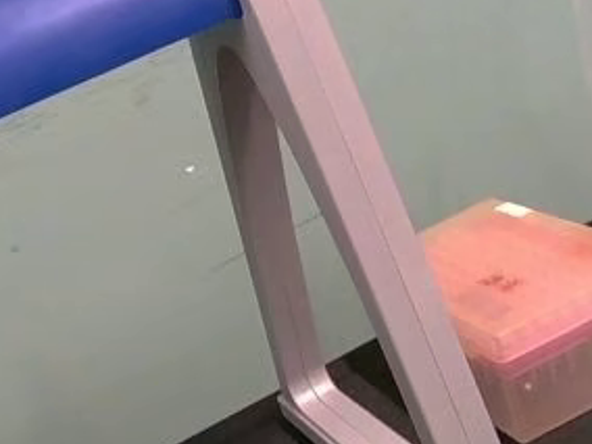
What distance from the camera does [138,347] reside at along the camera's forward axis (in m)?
0.668

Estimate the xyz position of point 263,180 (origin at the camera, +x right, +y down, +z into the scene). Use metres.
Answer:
(-0.013, -0.015, 0.314)

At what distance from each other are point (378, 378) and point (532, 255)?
0.340 feet

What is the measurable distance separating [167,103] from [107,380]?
0.229 metres

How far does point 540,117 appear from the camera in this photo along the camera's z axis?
80.8 centimetres

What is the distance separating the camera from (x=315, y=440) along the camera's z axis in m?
0.360

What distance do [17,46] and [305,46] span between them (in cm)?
7.9

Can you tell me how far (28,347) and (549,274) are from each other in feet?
1.453

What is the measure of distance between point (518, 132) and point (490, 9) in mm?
116

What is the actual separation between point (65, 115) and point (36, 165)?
1.67 inches

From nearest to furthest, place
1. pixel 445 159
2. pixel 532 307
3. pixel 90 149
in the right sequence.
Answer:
pixel 532 307 < pixel 90 149 < pixel 445 159

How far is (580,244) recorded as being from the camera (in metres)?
0.323

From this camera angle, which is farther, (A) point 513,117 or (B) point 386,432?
(A) point 513,117

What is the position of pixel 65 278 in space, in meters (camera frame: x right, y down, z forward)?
(-0.179, 0.043, 0.629)

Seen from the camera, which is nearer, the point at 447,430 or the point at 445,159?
the point at 447,430

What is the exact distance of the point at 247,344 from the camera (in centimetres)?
70.5

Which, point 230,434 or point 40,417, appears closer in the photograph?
point 230,434

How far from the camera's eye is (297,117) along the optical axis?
0.239 meters

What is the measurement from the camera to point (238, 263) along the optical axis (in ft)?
2.245

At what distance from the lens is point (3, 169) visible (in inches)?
23.17

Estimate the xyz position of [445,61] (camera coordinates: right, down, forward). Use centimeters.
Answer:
(12.1, -13.2, 73.9)

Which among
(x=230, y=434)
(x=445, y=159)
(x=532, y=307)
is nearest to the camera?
(x=532, y=307)

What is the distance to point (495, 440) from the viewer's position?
0.250m
